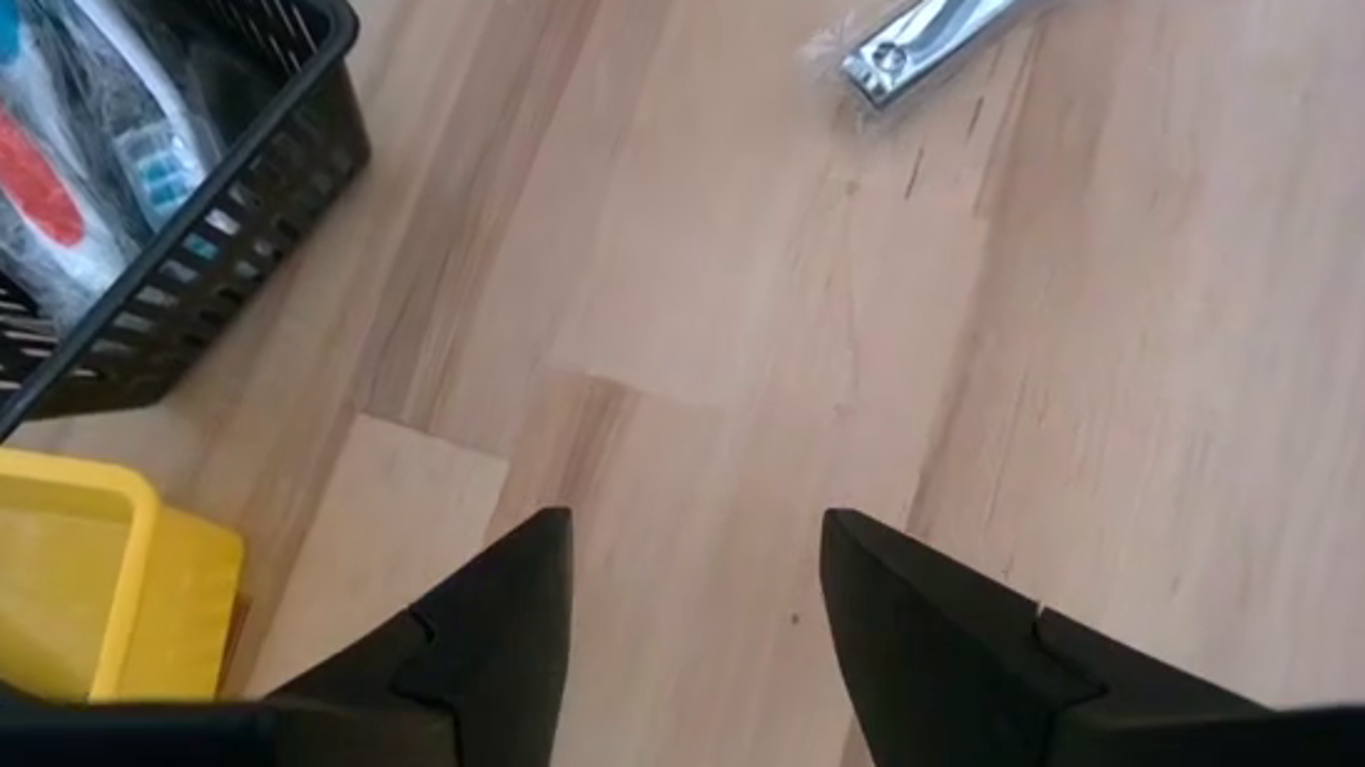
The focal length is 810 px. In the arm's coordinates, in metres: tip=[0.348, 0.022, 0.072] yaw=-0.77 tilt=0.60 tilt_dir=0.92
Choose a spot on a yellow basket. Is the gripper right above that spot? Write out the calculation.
Yellow basket: pixel (11, 551)
Going straight down, the gripper lands at: (702, 579)
Offset right in the image: about -0.170 m
Offset up in the image: about 0.006 m
Image right, in the arm's axes = (cos(yaw), sin(yaw)) = (cos(-0.77), sin(-0.77)) = (0.718, -0.696)
Image up, in the arm's axes = (-sin(yaw), cos(yaw)) = (0.696, 0.718)
Move = offset right * image right + offset up * image up = -0.170 * (0.718, -0.696) + 0.006 * (0.696, 0.718) = (-0.118, 0.123) m
Target = tip + move = (0.348, 0.022) + (-0.118, 0.123) = (0.230, 0.145) m
Length of the move = sqrt((-0.118)^2 + 0.123^2) = 0.170 m
Lined up (within 0.02 m)? 0.170 >= 0.02, so no
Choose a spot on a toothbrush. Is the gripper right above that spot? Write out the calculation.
Toothbrush: pixel (51, 192)
Going straight down, the gripper lands at: (702, 579)
Offset right in the image: about -0.135 m
Offset up in the image: about 0.077 m
Image right, in the arm's axes = (cos(yaw), sin(yaw)) = (cos(-0.77), sin(-0.77)) = (0.718, -0.696)
Image up, in the arm's axes = (-sin(yaw), cos(yaw)) = (0.696, 0.718)
Move = offset right * image right + offset up * image up = -0.135 * (0.718, -0.696) + 0.077 * (0.696, 0.718) = (-0.043, 0.149) m
Target = tip + move = (0.348, 0.022) + (-0.043, 0.149) = (0.305, 0.171) m
Length of the move = sqrt((-0.043)^2 + 0.149^2) = 0.155 m
Lined up (within 0.02 m)? 0.155 >= 0.02, so no
